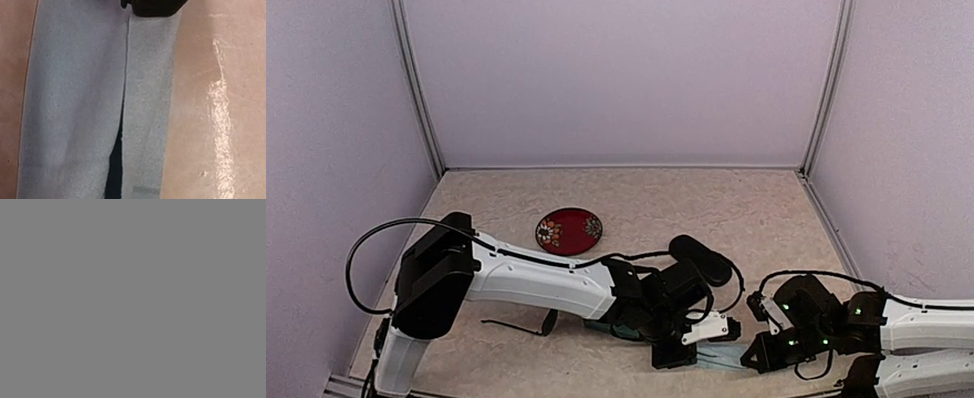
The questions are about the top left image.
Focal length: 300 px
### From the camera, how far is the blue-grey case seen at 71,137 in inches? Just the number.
4.0

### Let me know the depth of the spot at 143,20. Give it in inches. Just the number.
4.2

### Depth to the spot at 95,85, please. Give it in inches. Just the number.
4.2

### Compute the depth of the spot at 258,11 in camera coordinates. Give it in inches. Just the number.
4.8

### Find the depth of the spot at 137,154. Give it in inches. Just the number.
3.9

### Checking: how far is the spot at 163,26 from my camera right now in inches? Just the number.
4.2

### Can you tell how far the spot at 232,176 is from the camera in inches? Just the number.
4.3

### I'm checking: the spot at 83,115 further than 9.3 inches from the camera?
No.

